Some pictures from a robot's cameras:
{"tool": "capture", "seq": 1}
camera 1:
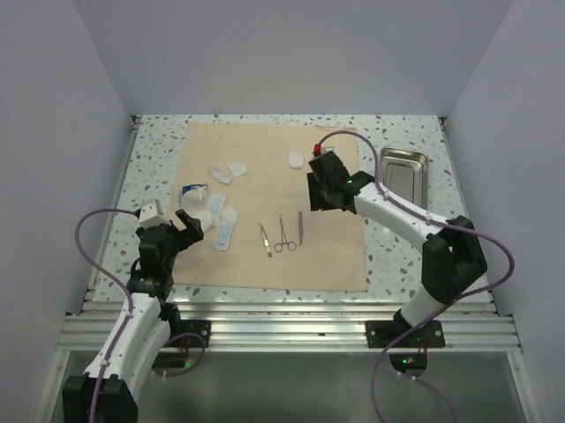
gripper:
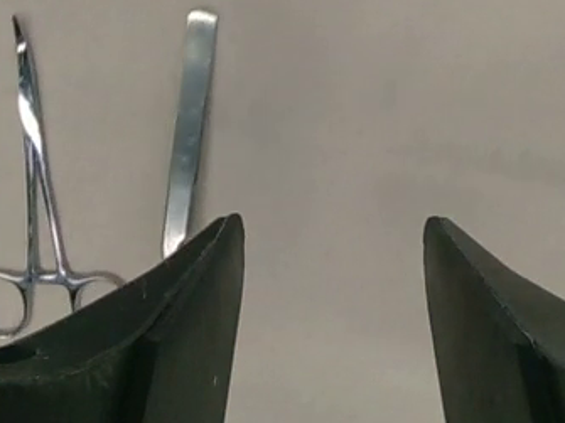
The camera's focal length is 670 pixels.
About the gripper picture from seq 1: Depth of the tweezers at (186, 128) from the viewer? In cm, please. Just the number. 23.9
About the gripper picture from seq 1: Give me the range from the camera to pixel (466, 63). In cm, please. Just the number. 22.1
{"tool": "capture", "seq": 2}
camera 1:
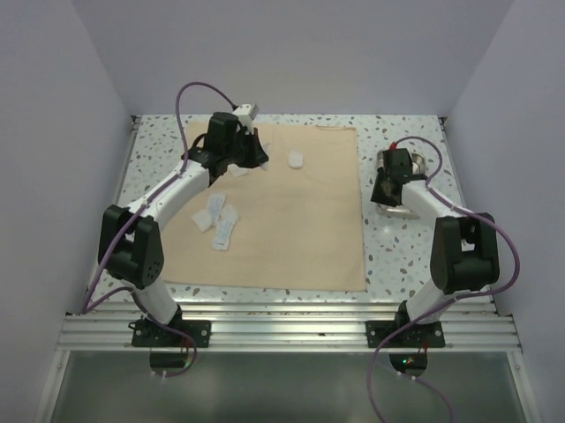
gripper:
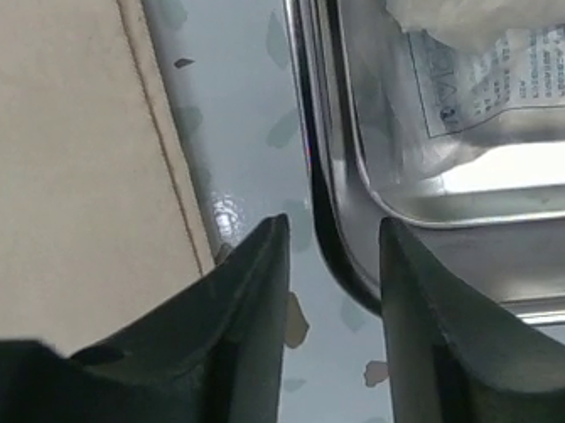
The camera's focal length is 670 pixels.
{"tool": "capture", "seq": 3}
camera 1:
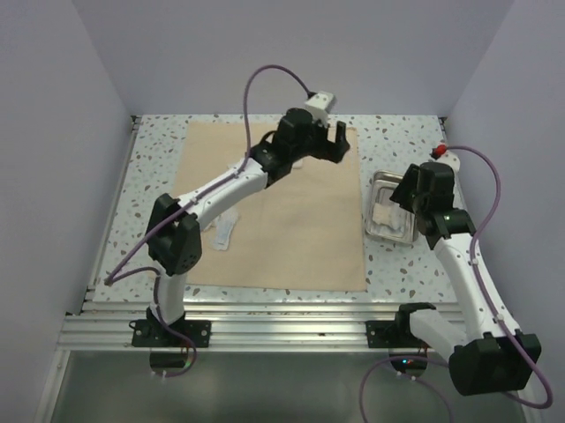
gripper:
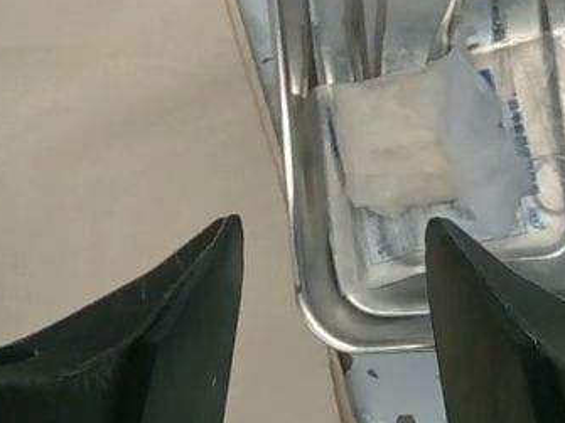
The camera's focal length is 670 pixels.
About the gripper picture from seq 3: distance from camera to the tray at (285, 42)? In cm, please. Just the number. 31.7
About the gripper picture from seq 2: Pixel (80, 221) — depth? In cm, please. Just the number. 20.8
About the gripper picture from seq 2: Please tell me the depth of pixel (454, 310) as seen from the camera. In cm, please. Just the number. 9.1
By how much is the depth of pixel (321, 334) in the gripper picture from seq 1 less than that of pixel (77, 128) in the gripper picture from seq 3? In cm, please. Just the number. 12.3
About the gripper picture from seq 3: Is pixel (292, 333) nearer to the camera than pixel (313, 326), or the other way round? pixel (313, 326)
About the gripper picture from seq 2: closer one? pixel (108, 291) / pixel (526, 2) pixel (526, 2)
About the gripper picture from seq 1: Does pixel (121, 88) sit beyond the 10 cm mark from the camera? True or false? true
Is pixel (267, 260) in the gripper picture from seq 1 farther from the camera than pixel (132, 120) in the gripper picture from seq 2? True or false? true
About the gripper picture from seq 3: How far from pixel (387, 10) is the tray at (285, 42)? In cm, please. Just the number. 5.7
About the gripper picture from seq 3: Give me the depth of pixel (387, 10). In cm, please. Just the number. 32.9
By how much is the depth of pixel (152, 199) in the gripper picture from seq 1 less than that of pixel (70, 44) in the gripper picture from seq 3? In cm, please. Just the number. 13.6
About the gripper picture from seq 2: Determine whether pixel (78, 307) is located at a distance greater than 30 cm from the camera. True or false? false
